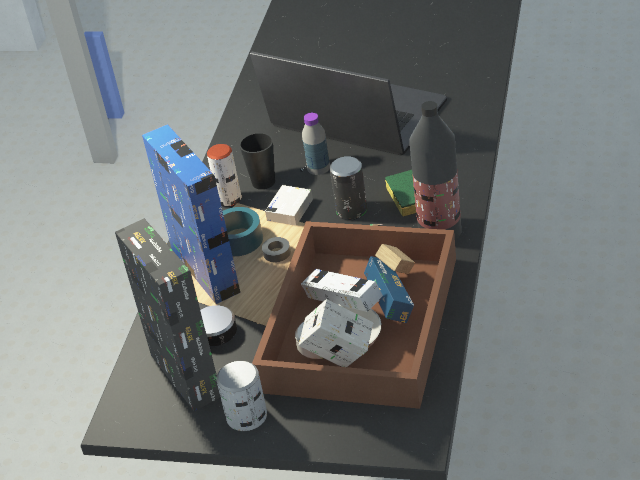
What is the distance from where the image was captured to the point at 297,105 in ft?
9.58

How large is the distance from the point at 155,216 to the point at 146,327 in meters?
1.95

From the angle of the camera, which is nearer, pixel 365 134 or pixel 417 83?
pixel 365 134

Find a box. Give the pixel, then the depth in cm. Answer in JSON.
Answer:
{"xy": [336, 334], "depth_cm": 225.2}

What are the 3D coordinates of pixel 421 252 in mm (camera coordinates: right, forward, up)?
(201, 2582, -25)

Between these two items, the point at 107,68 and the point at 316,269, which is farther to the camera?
the point at 107,68

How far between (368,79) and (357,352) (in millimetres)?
704

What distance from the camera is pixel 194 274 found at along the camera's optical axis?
263.1 centimetres

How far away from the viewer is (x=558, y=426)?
3428 millimetres

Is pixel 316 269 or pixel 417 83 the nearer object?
pixel 316 269

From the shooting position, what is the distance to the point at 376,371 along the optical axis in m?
2.28

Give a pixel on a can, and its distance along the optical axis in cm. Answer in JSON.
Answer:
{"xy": [348, 188], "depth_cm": 266.8}

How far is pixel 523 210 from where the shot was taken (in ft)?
13.50

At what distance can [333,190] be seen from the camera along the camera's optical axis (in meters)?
2.70

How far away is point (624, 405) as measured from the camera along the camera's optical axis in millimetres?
3454

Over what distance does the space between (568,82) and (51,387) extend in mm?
2105

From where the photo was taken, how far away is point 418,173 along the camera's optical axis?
8.302 feet

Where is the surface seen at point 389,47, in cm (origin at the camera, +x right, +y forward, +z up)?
(17.1, 321.9, 47.5)

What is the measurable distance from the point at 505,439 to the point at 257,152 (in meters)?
1.14
